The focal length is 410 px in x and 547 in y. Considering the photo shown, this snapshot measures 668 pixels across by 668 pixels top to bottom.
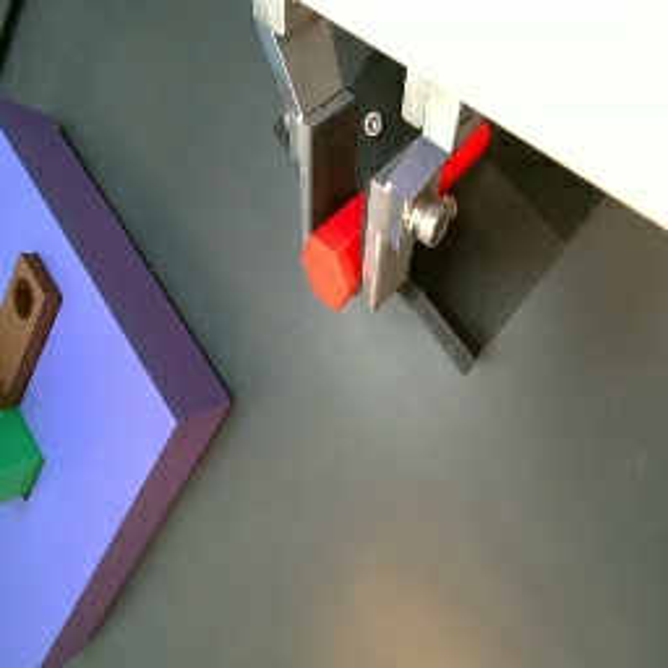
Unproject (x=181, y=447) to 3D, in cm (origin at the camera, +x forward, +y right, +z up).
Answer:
(24.1, -8.6, -4.9)

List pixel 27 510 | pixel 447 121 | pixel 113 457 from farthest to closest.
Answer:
pixel 27 510 → pixel 113 457 → pixel 447 121

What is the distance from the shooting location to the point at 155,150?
0.926ft

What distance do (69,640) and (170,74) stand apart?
311 mm

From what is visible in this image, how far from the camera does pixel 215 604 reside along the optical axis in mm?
283

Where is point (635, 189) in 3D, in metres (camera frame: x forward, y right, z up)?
(0.060, 0.046, 0.016)

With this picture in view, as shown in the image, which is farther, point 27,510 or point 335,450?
point 27,510

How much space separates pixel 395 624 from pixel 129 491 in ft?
0.537

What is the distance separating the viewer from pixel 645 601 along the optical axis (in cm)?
18.4

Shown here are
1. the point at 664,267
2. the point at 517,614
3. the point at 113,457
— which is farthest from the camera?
the point at 113,457

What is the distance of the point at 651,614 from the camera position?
0.184 metres

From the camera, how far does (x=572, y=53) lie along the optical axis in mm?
59

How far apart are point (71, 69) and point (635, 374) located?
39.5cm

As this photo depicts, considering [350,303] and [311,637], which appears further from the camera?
[311,637]

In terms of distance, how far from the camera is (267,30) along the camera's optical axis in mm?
121

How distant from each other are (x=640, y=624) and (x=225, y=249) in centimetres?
26.4

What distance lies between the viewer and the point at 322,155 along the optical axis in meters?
0.135

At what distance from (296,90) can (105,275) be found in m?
0.180

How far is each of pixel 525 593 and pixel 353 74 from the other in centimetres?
22.4

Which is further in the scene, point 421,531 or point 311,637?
point 311,637

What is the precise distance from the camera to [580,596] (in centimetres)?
19.4

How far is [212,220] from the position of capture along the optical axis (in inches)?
10.50

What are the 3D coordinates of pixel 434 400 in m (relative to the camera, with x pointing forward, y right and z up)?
(0.217, 0.057, -0.025)
